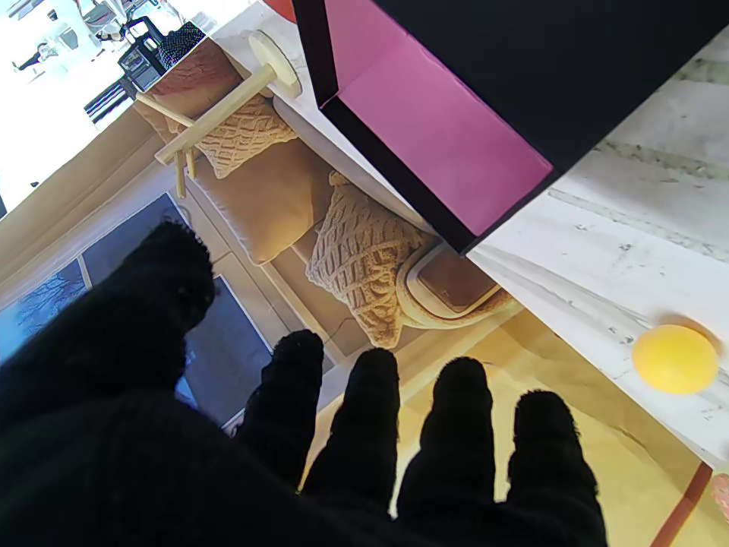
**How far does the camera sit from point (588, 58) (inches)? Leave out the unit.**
5

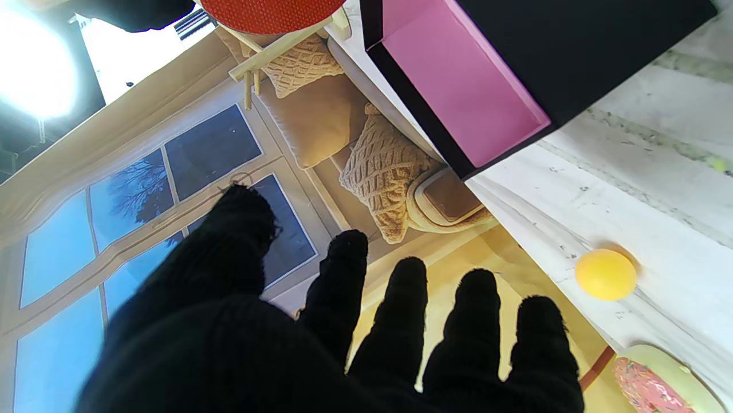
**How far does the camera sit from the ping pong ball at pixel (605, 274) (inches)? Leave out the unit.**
10

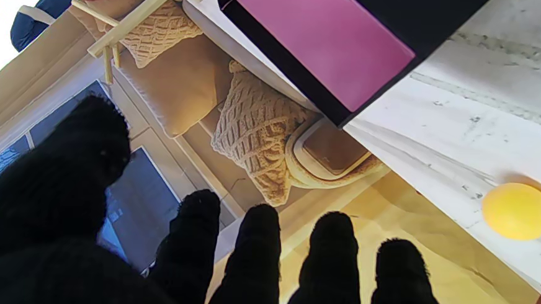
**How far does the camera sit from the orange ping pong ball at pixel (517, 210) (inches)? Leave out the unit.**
10

